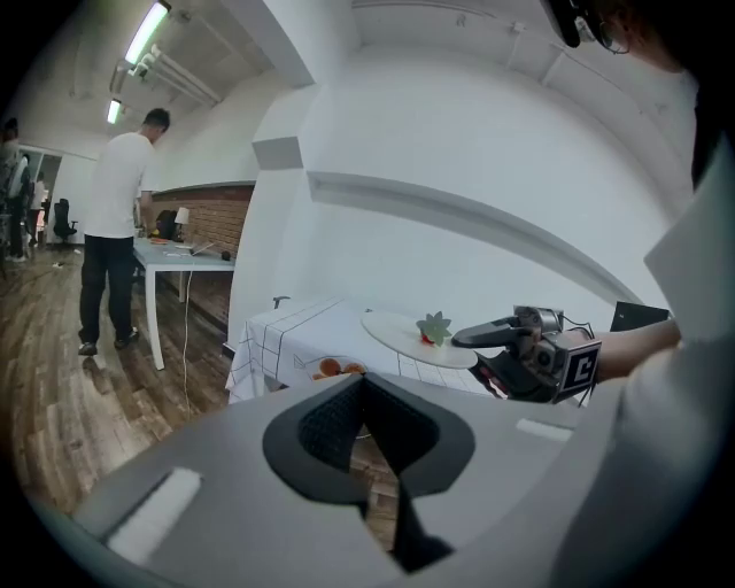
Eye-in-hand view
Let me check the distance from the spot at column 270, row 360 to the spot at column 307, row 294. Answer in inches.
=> Approx. 30.5 inches.
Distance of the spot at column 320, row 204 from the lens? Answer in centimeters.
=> Approx. 108.6 centimeters.
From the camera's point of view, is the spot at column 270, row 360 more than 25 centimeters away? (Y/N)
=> Y.
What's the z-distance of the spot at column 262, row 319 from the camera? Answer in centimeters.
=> Approx. 42.2 centimeters.
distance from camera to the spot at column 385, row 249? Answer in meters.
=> Approx. 1.028 meters.
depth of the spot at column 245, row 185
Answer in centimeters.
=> Approx. 121.6 centimeters.
